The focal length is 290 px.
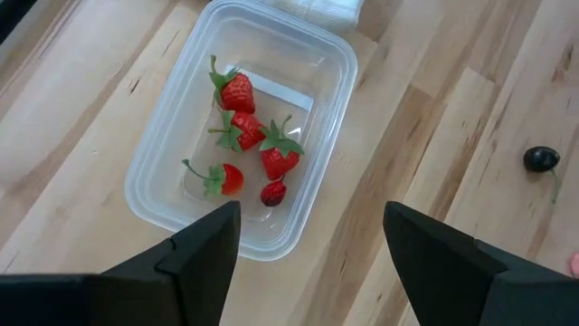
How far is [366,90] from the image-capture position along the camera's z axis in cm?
27.7

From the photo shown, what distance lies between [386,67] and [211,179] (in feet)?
0.64

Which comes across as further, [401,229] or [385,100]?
[385,100]

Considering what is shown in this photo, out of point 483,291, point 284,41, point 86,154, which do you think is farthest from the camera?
point 284,41

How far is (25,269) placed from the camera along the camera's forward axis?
223 mm

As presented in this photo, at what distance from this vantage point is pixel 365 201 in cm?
26.3

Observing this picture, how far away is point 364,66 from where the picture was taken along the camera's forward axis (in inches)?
11.04

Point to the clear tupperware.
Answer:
[242,136]

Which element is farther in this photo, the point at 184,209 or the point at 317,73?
the point at 317,73

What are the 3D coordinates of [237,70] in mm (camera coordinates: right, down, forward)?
(-48, -86, 263)

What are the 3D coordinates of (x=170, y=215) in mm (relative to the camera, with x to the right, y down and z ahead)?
(-81, 33, 196)

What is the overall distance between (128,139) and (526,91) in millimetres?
387

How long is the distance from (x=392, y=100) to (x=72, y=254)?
0.30 m

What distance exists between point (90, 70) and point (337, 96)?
0.691 feet

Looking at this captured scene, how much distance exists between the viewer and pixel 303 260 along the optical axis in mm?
250

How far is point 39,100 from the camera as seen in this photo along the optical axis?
0.784ft

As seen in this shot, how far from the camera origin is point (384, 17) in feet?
0.95

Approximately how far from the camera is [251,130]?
0.23m
